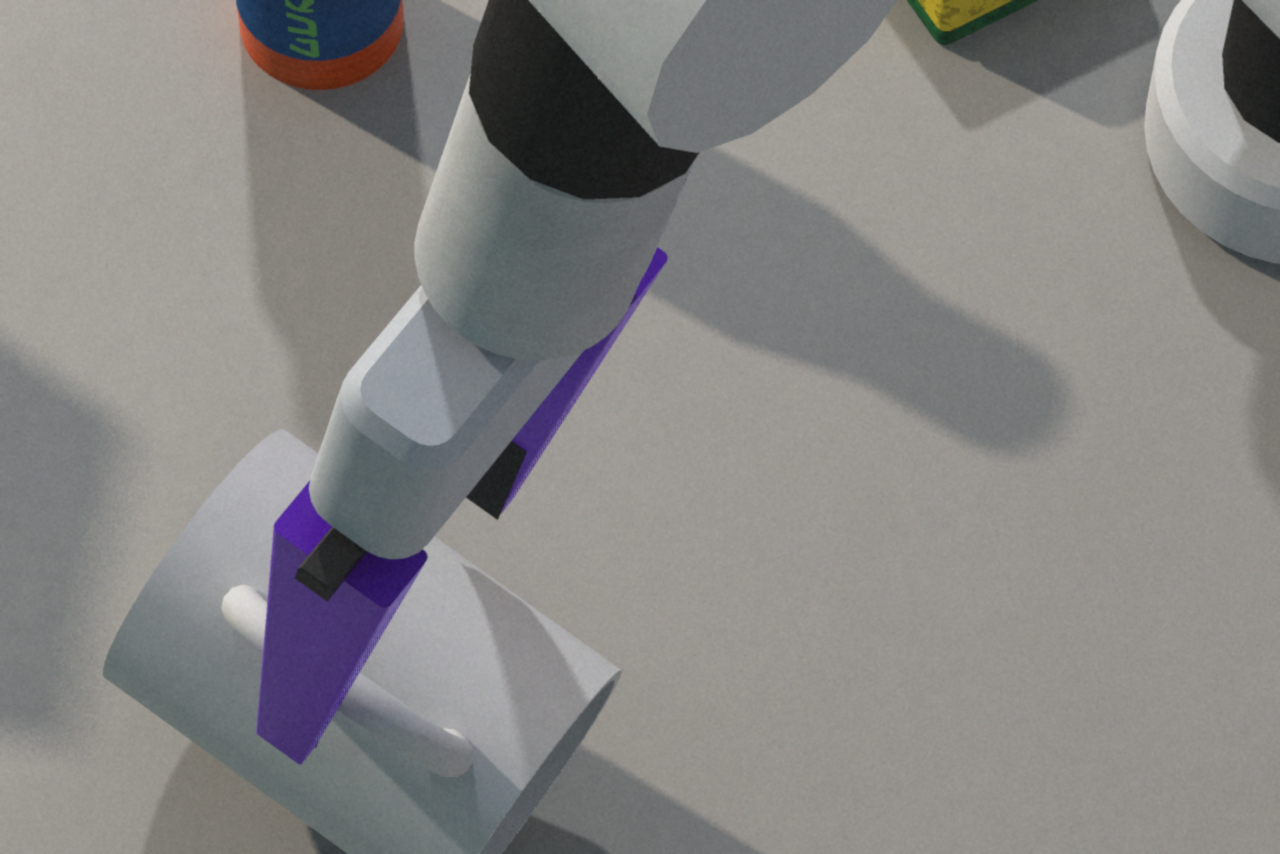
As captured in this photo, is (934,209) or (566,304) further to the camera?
(934,209)

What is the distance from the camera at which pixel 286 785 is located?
113.9 centimetres

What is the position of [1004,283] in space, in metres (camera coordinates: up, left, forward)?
(0.038, -0.096, 1.270)

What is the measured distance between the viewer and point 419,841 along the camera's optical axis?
3.699 ft

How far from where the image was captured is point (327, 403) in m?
1.252

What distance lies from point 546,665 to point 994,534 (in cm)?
15.5

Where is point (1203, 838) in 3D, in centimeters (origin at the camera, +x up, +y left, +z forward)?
(-10.2, -14.0, 119.7)

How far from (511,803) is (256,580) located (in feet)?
0.260

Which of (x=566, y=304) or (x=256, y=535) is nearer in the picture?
(x=566, y=304)

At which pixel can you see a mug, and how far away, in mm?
[408,711], 1091 mm

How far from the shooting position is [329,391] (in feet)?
4.113

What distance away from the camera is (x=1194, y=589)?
1229mm

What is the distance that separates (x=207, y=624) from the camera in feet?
3.701

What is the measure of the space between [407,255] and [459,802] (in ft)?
0.663

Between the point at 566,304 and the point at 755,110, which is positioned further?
the point at 566,304

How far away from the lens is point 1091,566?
123.2 centimetres

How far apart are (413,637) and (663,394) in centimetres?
15.1

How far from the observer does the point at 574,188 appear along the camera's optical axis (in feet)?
2.942
